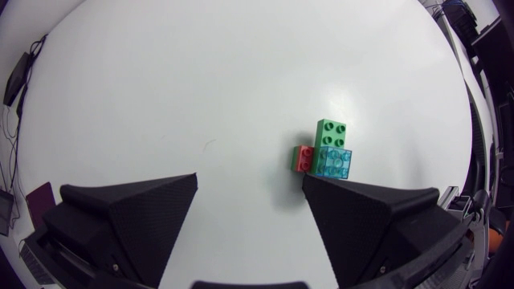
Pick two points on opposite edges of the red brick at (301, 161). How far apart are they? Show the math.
True size ≈ 3.2 cm
Edges: (300, 171), (304, 145)
Apparent size = √((304 - 300)² + (171 - 145)²) = 26 px
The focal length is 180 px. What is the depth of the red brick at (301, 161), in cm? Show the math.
Distance from the camera = focal length × true size / apparent size = 180 × 3.2 / 26 = 22.2 cm
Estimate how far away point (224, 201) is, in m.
0.222
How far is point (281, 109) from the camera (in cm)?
24.3
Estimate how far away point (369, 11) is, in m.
0.294
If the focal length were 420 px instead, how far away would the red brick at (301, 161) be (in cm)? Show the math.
Distance from the camera = focal length × true size / apparent size = 420 × 3.2 / 26 = 51.7 cm
